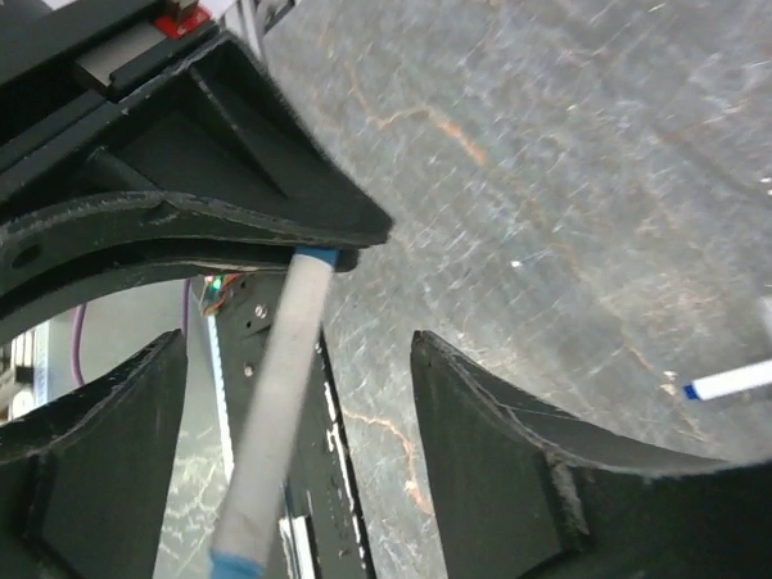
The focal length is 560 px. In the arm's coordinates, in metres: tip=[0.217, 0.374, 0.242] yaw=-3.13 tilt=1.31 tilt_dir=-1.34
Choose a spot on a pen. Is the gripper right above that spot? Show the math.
Pen: pixel (276, 399)
Where the gripper would land: (560, 412)
Offset right in the picture ≈ -0.002 m
Offset up in the picture ≈ -0.016 m (as if seen from straight overhead; perspective puts the point's pixel above the landing spot)
Picture right, in the arm's axes = (cos(yaw), sin(yaw)) = (cos(-3.13), sin(-3.13)) = (-1.000, -0.012)
Picture up, in the arm's axes = (-sin(yaw), cos(yaw)) = (0.012, -1.000)
Move = offset right × picture right + offset up × picture up = -0.002 × (-1.000, -0.012) + (-0.016) × (0.012, -1.000) = (0.002, 0.016) m
New position = tip + move = (0.217, 0.374) + (0.002, 0.016) = (0.219, 0.390) m
Length of the move = √(0.002² + 0.016²) = 0.016 m
Lined up (within 0.02 m)? 0.016 < 0.02, so yes
